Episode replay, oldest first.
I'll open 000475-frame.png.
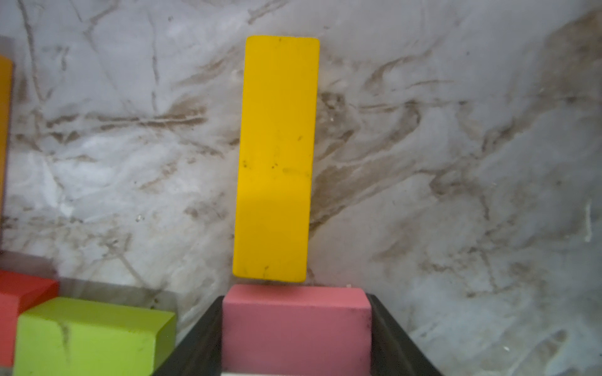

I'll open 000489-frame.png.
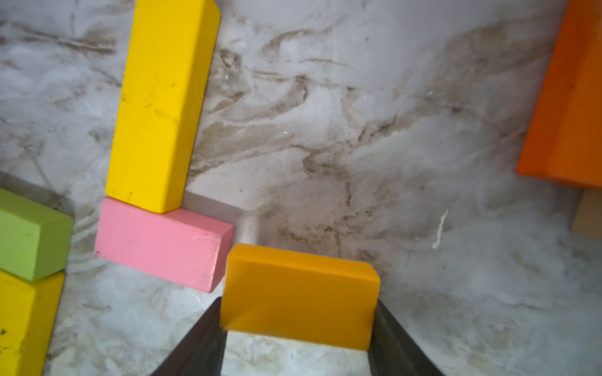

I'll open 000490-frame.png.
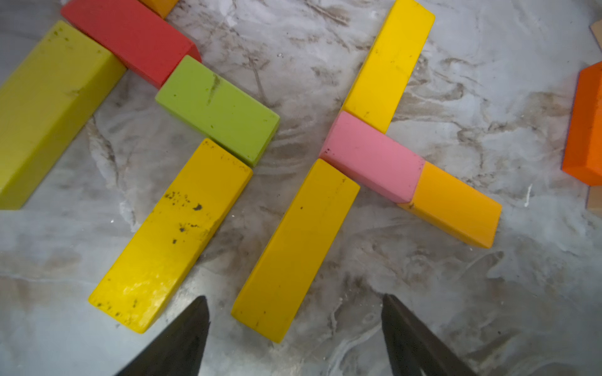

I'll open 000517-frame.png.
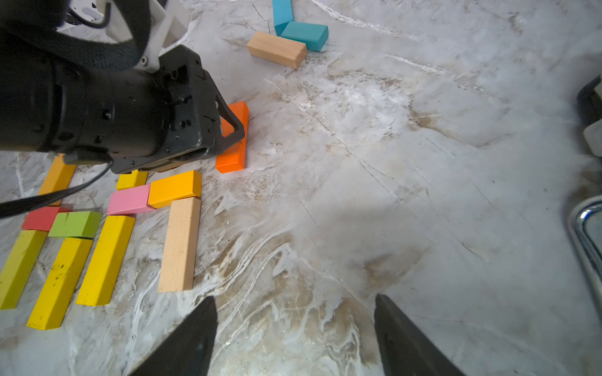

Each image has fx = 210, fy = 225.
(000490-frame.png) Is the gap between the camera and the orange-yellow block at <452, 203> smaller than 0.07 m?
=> No.
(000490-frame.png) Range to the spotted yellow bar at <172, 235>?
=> Approx. 0.105 m.
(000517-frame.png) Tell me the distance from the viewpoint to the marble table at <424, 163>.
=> Approx. 0.201 m.
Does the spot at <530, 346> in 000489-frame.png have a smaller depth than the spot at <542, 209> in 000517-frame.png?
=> Yes.
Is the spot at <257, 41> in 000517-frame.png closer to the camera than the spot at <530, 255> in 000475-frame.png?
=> No.
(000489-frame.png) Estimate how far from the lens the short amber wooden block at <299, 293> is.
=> Approx. 0.078 m.
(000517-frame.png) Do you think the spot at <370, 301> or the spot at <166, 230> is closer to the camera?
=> The spot at <370, 301>.
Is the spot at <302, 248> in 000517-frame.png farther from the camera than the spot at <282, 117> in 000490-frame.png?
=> Yes.
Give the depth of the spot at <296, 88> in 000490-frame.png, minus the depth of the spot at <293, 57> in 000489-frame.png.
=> 0.041 m.
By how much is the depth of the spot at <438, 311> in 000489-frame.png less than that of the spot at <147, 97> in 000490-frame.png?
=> 0.020 m.
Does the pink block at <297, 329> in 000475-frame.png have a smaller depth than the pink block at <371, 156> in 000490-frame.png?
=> Yes.
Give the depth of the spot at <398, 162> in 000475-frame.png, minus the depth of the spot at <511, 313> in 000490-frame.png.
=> -0.050 m.
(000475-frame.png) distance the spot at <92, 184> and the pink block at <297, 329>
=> Approx. 0.113 m.
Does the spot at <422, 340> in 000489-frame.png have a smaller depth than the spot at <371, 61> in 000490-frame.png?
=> Yes.
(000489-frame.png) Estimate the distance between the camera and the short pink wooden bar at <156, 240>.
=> Approx. 0.097 m.
